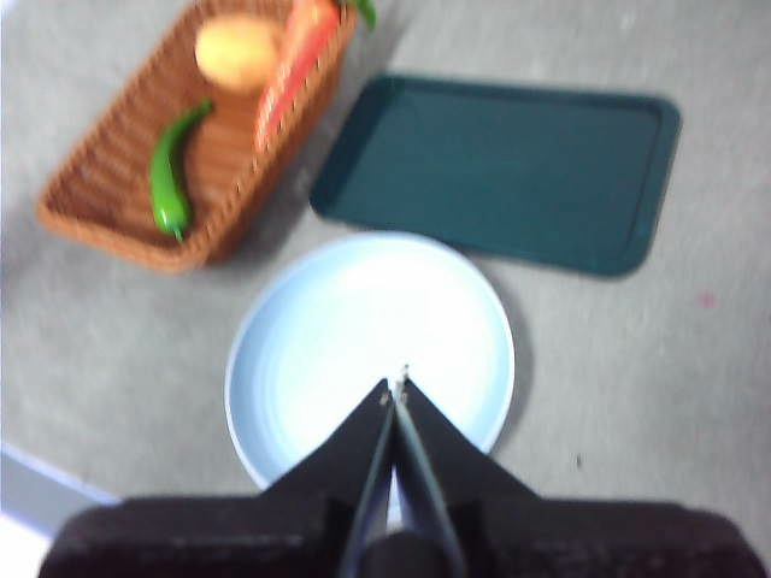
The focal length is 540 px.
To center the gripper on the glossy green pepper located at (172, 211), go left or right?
Left.
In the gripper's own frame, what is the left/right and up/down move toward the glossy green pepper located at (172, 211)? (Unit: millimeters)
181mm left; 31mm down.
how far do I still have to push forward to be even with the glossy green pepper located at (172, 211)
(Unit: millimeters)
About 332mm.
